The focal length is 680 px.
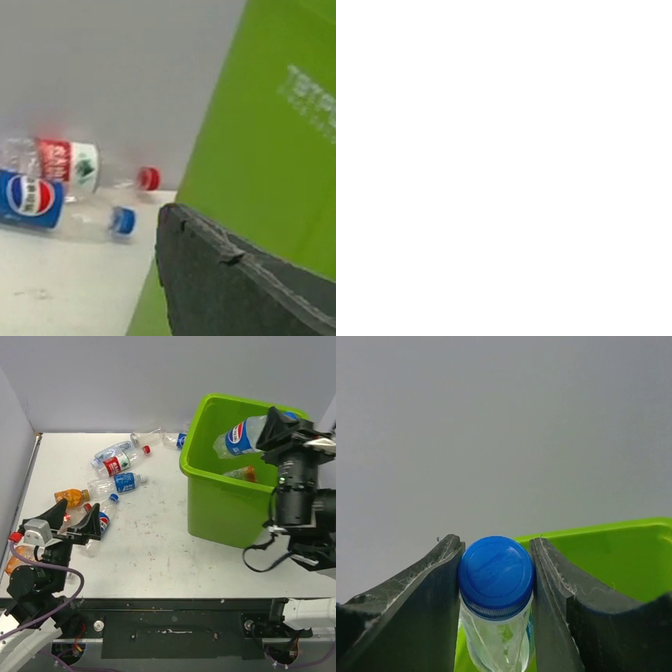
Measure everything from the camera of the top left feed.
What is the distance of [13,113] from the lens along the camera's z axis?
79.9 centimetres

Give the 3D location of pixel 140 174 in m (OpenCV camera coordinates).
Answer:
(-0.040, 0.008, 0.931)

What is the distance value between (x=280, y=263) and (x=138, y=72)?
76.0 centimetres

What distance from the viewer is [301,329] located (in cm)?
9.0

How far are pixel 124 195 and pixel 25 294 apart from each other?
274 millimetres

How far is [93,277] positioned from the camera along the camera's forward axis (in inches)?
29.00

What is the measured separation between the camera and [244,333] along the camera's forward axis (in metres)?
0.107

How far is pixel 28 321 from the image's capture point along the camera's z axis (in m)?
0.635

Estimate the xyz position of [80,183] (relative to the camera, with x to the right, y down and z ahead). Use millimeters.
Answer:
(-107, 20, 835)

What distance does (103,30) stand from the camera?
2.629 feet

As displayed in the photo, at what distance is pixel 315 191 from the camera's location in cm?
41.0

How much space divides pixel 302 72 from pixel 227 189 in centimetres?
10.6

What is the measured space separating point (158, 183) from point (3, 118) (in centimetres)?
24.2

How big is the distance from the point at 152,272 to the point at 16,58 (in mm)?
304

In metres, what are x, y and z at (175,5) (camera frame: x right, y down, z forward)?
(0.007, -0.194, 0.834)

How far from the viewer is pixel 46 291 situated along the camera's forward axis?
68.2 cm

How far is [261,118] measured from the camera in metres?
0.477
